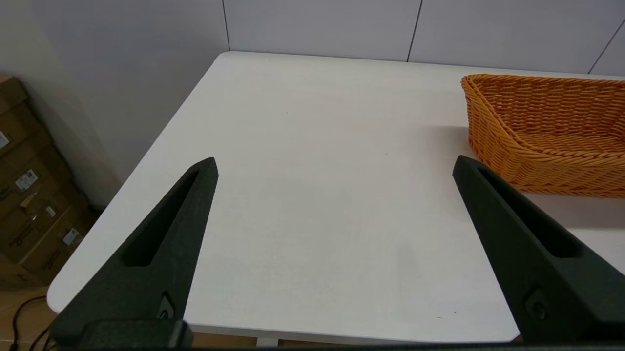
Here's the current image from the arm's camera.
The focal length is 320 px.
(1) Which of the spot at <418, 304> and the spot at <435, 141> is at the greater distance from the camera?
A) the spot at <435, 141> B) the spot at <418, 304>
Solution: A)
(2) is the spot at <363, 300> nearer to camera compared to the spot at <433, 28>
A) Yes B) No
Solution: A)
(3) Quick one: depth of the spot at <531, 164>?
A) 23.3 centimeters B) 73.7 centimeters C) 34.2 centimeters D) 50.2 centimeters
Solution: C)
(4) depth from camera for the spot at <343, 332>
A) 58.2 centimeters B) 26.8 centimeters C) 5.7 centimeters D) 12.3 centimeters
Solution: B)
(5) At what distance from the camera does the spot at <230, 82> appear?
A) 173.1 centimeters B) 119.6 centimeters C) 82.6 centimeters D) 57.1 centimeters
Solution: D)
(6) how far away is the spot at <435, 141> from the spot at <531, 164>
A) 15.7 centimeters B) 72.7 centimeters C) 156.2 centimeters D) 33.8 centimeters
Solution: A)
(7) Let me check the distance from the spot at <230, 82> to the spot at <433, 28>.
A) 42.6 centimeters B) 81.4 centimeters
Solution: A)
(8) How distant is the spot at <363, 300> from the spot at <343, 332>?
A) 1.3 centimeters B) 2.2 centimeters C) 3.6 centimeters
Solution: C)
